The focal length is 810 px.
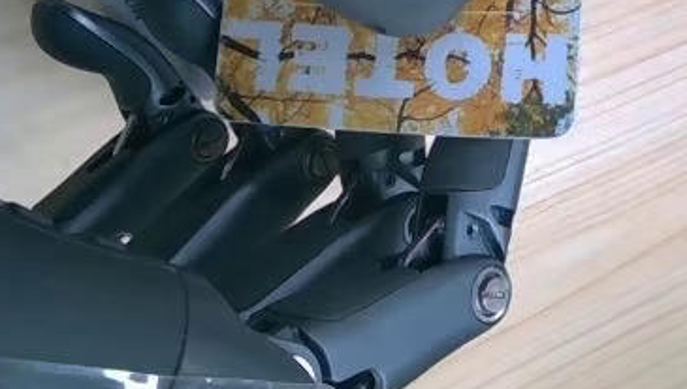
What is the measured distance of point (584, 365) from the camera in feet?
0.897

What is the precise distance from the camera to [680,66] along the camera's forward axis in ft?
0.758

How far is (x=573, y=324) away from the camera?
26.4cm

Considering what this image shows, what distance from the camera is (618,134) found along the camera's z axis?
23.7 cm

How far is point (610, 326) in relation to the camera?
269 mm

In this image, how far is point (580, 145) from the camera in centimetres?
23.5

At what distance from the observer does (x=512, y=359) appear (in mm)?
264

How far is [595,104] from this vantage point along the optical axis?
230mm

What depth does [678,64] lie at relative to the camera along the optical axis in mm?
231
